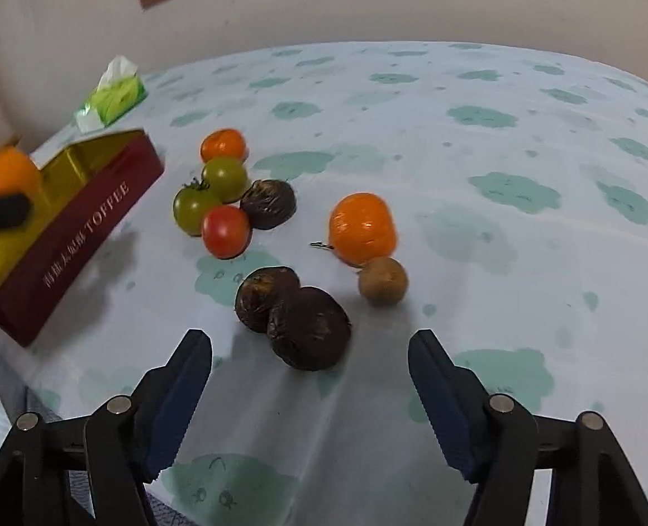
Input: Pixel (74,180) closer than pixel (549,131)? Answer yes or no.
Output: No
Input: How far away from the viewer does pixel (490,251) sit in millimetres?
Output: ~185 mm
Input: Pixel (367,498) — depth in millimetres?
Output: ~113 mm
Input: Tell me how far into the scene pixel (97,65) sits, measured from the camera. (Unit: millimetres)
Output: ~1051 mm
